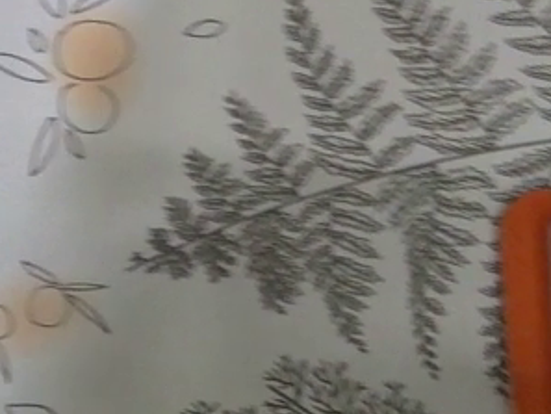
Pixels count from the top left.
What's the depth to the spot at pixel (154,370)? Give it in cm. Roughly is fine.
around 12 centimetres
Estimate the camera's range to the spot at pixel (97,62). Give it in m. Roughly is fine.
around 0.12 metres
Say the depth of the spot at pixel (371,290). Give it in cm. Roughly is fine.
around 12 centimetres
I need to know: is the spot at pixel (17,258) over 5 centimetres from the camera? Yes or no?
yes
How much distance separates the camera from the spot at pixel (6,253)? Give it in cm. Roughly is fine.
around 12 centimetres
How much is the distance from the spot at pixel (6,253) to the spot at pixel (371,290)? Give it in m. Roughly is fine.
around 0.06 metres
